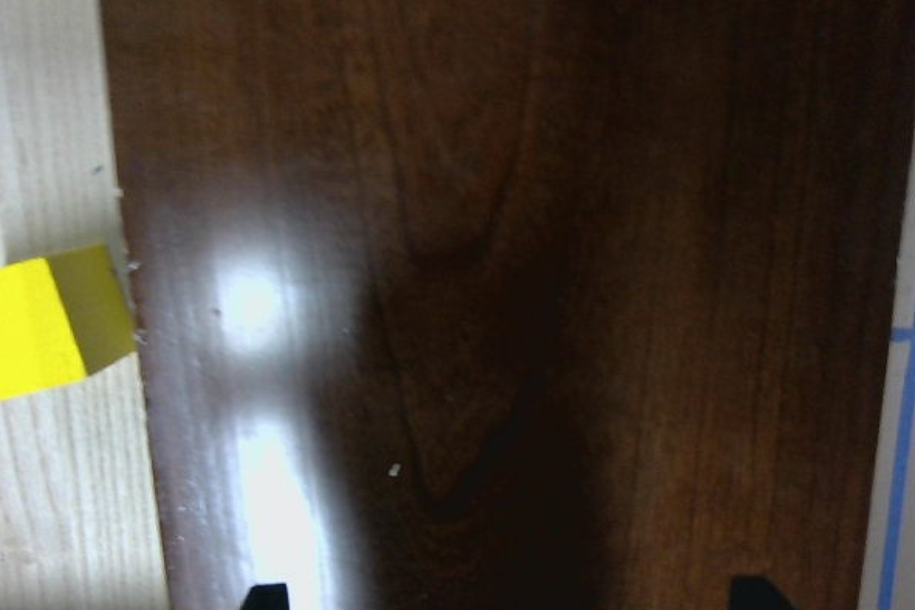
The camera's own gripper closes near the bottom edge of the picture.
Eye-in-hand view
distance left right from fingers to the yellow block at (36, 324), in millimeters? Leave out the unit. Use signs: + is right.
-172
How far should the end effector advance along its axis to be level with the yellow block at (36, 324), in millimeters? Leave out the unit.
121
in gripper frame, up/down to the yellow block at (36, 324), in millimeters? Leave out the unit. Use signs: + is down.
-50
